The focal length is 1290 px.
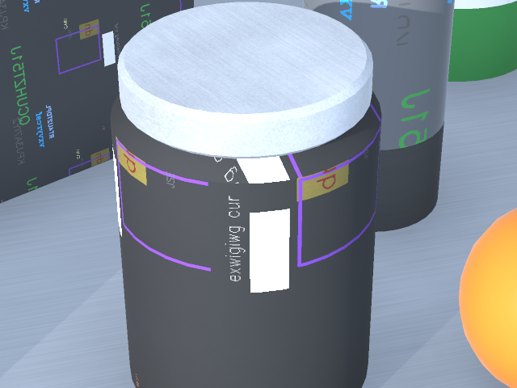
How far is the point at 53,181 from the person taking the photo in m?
0.571

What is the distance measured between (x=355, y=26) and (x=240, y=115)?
0.137 metres

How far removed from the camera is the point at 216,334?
15.92 inches

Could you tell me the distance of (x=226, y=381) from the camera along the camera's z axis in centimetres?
41.4

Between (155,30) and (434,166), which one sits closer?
(155,30)

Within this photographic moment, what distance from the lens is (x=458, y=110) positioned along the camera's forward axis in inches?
24.58

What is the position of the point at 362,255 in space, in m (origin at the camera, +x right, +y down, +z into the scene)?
(0.033, 0.019, 0.413)

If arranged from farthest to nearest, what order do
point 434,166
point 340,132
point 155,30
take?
point 434,166 > point 155,30 > point 340,132

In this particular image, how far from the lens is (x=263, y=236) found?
0.383 m

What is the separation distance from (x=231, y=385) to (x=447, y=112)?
251 millimetres

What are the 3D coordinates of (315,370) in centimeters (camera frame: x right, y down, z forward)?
(1.8, 5.7, 41.9)

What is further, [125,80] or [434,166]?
[434,166]

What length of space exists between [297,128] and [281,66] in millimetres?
28

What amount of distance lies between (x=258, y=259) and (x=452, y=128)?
24.6 centimetres

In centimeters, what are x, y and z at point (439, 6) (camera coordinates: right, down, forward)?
(6.9, -7.2, 49.2)

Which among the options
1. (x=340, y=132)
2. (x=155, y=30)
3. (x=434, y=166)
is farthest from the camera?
(x=434, y=166)

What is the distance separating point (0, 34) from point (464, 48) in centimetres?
23.7

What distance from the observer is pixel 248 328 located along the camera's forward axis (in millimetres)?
402

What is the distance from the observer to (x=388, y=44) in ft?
1.613

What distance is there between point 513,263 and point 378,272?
0.328 feet

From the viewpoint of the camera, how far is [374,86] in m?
0.501

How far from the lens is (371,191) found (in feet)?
1.326
